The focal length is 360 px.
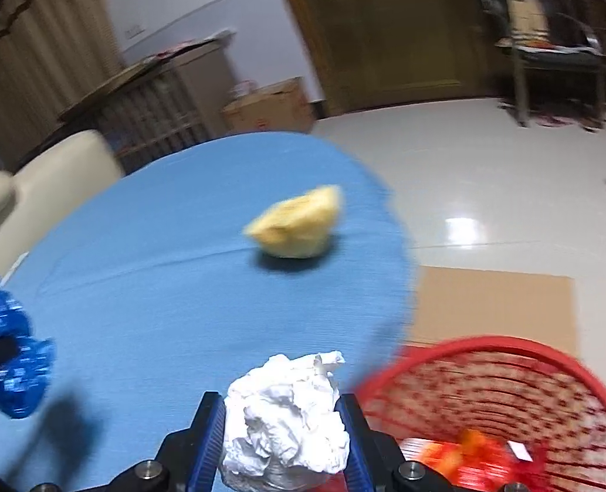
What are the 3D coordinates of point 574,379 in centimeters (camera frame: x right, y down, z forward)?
(20.8, 8.8, 20.1)

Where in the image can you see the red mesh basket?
(534, 397)

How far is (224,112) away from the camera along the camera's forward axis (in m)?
2.201

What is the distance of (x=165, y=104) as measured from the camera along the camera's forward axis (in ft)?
6.593

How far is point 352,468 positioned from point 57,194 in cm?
105.5

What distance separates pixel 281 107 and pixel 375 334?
2120 millimetres

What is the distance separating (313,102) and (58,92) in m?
2.392

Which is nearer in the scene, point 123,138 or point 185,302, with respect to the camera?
point 185,302

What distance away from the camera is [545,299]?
38.7 cm

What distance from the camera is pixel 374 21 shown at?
6.796 feet

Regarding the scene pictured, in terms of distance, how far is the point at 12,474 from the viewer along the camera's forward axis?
20.4 cm

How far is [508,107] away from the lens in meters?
1.962

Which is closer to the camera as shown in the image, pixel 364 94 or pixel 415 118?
pixel 415 118

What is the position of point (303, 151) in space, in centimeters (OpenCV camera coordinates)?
(0.1, -14.1, 52.4)

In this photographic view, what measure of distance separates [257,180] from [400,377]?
328mm

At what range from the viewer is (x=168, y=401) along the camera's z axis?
0.231 meters

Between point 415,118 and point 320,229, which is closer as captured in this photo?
point 320,229

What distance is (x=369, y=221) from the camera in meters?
0.334
